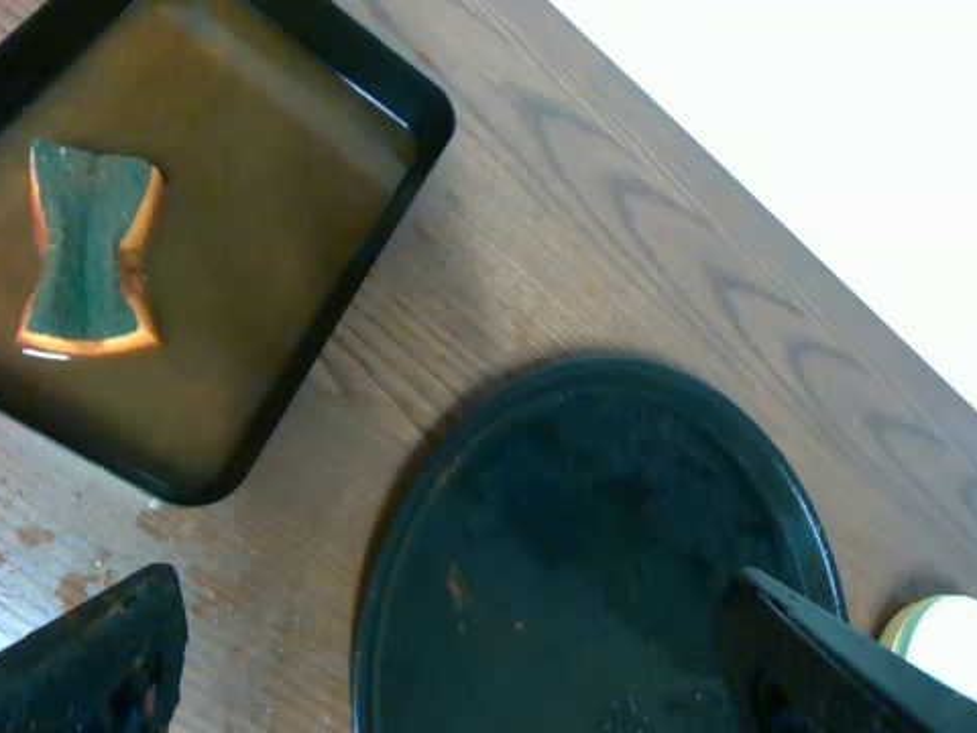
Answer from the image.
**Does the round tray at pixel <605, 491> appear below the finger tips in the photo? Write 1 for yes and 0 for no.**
0.

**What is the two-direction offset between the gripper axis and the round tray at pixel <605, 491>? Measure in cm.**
To center the round tray at pixel <605, 491> on the tool axis, the gripper moves 9.6 cm right and 18.1 cm down.

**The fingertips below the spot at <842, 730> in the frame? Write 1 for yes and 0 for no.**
0.

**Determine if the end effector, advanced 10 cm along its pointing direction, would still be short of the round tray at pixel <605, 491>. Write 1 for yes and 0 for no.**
1

